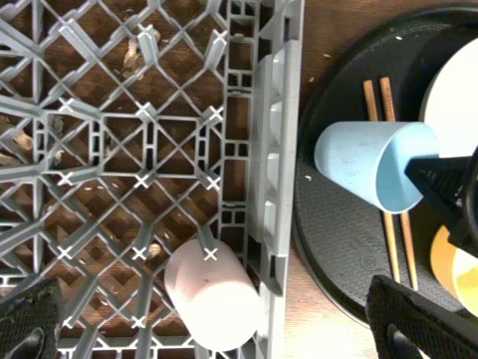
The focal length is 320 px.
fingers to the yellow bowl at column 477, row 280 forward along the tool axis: 214 mm
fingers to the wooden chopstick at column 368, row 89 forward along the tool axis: 275 mm
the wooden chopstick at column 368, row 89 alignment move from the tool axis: 159 mm right, then 9 mm up
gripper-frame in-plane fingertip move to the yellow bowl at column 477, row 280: 303 mm right, then 198 mm down
